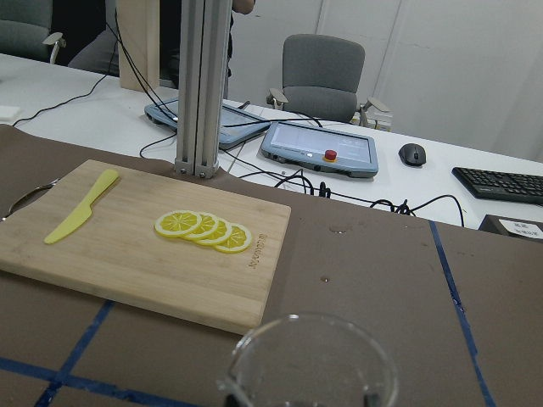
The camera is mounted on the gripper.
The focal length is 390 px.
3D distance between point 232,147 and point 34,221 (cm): 59.2
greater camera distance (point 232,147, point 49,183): point 232,147
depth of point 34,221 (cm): 47.5
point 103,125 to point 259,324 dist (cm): 80.1
